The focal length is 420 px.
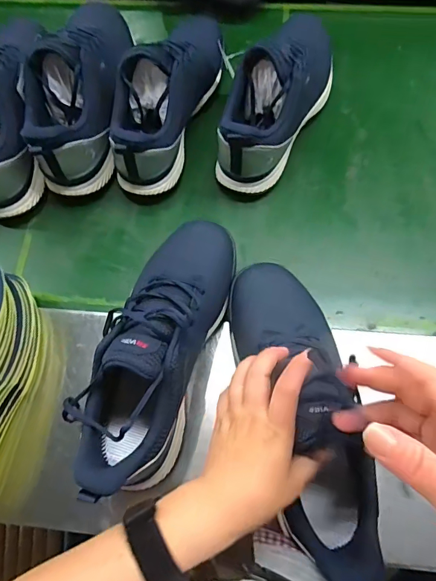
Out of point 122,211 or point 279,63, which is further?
point 122,211

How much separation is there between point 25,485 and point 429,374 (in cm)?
51.2

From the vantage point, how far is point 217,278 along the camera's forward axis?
0.456m

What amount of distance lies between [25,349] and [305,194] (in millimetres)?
408

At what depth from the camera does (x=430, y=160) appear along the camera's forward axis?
0.569 m

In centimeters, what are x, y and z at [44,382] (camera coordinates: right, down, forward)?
(-21.5, 11.4, 51.4)

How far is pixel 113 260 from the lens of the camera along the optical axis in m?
0.563

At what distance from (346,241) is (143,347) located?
0.323 metres

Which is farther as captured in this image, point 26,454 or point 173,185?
point 173,185

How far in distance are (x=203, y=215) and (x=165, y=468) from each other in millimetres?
328

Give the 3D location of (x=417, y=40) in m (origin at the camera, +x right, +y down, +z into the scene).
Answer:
(0.309, -0.388, 0.644)

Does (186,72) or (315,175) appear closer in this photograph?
(186,72)

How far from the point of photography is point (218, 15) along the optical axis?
26.89 inches

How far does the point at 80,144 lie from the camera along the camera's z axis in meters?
0.512

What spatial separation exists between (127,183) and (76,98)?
12.0cm

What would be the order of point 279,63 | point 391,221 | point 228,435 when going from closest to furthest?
point 228,435 → point 279,63 → point 391,221

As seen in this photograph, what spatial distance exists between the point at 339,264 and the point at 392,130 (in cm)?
22.0

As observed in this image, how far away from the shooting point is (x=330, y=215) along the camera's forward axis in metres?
0.564

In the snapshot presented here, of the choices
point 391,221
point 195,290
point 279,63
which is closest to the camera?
point 195,290

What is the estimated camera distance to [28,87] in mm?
525

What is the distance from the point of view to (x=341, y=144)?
1.945 feet

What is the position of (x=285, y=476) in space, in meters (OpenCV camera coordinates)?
(0.049, 0.134, 0.300)

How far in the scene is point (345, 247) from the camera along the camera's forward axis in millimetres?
549
